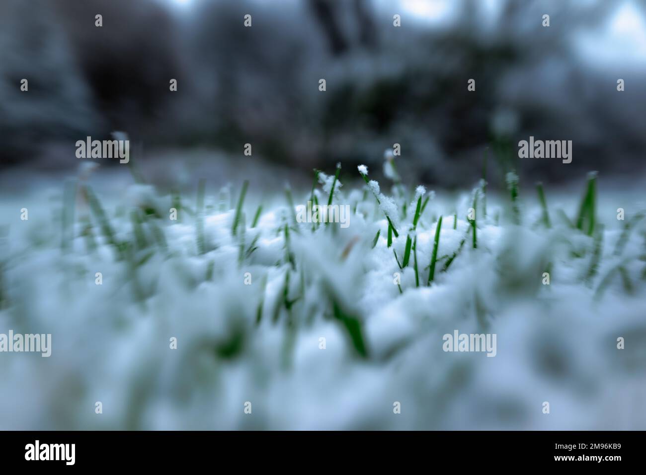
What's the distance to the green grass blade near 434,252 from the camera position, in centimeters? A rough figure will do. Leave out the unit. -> 21
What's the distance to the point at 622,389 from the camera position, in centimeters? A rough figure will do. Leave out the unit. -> 17
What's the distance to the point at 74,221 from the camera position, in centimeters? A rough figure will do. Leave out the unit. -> 27
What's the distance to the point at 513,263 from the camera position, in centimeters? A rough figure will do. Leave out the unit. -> 20
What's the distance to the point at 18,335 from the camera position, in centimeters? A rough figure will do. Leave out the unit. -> 19
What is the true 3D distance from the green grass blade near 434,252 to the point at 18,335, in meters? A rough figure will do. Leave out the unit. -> 0.20
